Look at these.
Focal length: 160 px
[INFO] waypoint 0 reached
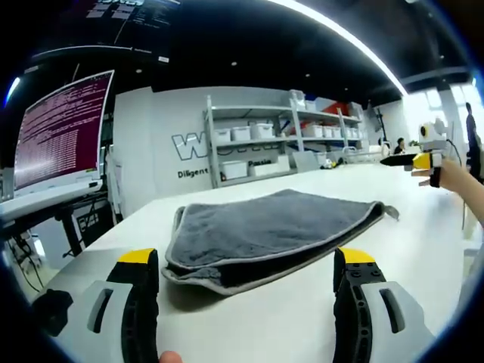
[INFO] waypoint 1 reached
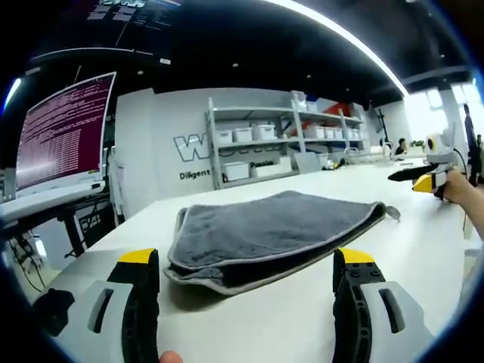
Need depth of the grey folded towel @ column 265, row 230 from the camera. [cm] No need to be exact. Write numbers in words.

Twenty-two centimetres.

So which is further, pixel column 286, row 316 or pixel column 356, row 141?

Pixel column 356, row 141.

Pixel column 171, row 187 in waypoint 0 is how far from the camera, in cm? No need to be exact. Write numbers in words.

Two hundred fifty-five centimetres.

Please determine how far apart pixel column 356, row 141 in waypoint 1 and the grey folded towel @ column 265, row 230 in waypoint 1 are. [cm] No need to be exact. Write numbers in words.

Four hundred ninety-seven centimetres.

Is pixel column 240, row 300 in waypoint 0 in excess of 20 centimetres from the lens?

No.

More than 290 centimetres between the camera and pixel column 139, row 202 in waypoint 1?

No.

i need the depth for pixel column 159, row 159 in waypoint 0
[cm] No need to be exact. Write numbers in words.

Two hundred forty-five centimetres.

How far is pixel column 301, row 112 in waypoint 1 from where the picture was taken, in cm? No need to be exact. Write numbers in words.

Two hundred seventy-six centimetres.

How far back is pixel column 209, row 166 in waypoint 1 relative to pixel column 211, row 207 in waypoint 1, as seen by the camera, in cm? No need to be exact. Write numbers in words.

Two hundred thirty-seven centimetres.

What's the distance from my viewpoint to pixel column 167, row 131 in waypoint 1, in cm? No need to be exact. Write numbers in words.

Two hundred fifty centimetres.

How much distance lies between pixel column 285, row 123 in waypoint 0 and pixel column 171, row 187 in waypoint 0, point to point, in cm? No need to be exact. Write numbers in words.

Two hundred sixty-eight centimetres.

